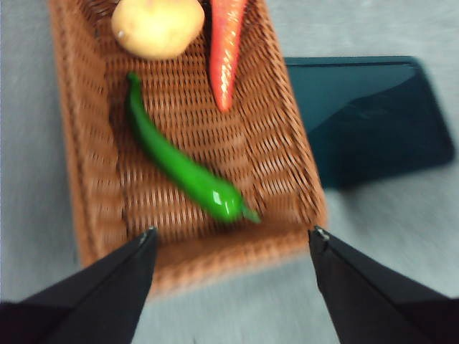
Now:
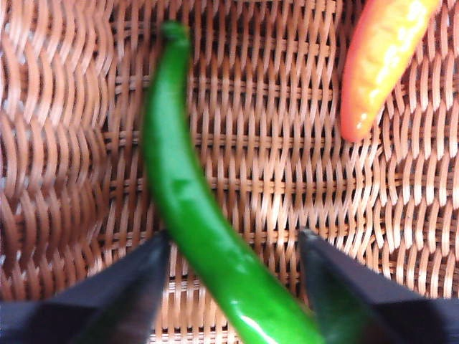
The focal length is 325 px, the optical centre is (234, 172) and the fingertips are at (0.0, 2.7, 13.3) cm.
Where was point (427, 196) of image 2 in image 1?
[261, 127]
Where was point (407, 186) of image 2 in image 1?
[252, 125]
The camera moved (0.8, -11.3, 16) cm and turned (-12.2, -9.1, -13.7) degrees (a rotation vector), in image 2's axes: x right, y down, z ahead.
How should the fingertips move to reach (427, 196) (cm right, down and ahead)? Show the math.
Same point in image 1: (261, 127)
Lens distortion: small
Corrected for the turn = (261, 127) rotated by (12.2, 9.1, 13.7) degrees = (336, 66)
Disparity in y = 66 − 196 = -130 px
Pixels from centre = 66 − 172 = -106 px
Depth = (focal length × move down − pixels from centre × move ahead) / disparity = (325 × (-11.3) − (-106) × 16) / (-130) = (-3672.5 − (-1696)) / (-130) = -1976.5 / (-130) = 15.2 cm
Right of the camera = (x − centre x) × depth / focal length = (427 − 234) × 15.2 / 325 = 9.0 cm
Down from the camera = (y − centre y) × depth / focal length = (196 − 172) × 15.2 / 325 = 1.1 cm
From the fingertips = (right, down, depth) − fingertips = (9.0, 1.1, 15.2) − (0.0, 2.7, 13.3) = (9.0, -1.6, 1.9) cm
If I closed now, would that point be between the fingertips? no
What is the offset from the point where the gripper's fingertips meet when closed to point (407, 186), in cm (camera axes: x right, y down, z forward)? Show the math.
Same point in image 1: (252, 125)
Lens distortion: small
Corrected for the turn = (252, 125) rotated by (12.2, 9.1, 13.7) degrees = (327, 62)
Disparity in y = 62 − 186 = -124 px
Pixels from centre = 62 − 172 = -110 px
Depth = (focal length × move down − pixels from centre × move ahead) / disparity = (325 × (-11.3) − (-110) × 16) / (-124) = (-3672.5 − (-1760)) / (-124) = -1912.5 / (-124) = 15.4 cm
Right of the camera = (x − centre x) × depth / focal length = (407 − 234) × 15.4 / 325 = 8.2 cm
Down from the camera = (y − centre y) × depth / focal length = (186 − 172) × 15.4 / 325 = 0.7 cm
From the fingertips = (right, down, depth) − fingertips = (8.2, 0.7, 15.4) − (0.0, 2.7, 13.3) = (8.2, -2.0, 2.1) cm
If I closed now, would that point be between the fingertips? no
